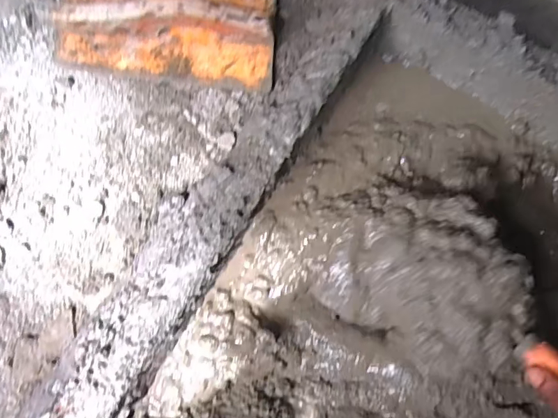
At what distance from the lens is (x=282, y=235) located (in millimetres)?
478

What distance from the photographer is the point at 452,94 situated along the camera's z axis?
1.779 feet

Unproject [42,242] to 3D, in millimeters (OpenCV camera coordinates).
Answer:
(-280, 40, 527)

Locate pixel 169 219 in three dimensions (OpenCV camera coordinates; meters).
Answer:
(-0.127, 0.012, 0.520)

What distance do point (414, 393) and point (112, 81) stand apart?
19.86 inches

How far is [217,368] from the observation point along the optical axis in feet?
1.545

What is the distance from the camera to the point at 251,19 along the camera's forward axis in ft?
1.761

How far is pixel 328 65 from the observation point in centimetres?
45.5

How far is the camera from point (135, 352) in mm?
390

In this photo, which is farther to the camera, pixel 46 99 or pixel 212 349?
pixel 46 99

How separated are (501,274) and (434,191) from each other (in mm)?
115

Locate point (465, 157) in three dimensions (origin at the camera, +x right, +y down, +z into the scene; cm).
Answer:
(21.5, -6.0, 52.0)

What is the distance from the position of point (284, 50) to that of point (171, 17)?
0.148 m

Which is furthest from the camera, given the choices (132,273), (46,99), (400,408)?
(46,99)

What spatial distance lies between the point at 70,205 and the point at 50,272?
0.082 m

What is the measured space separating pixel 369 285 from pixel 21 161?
0.441 metres

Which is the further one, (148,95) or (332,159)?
(148,95)

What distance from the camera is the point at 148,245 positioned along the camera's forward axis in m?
0.513

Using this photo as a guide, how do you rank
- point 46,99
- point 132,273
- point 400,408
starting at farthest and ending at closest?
point 46,99, point 132,273, point 400,408

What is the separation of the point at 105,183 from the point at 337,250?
0.290 meters

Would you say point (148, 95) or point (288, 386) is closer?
point (288, 386)

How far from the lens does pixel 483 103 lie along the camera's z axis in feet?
1.761

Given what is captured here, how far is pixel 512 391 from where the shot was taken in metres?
0.428
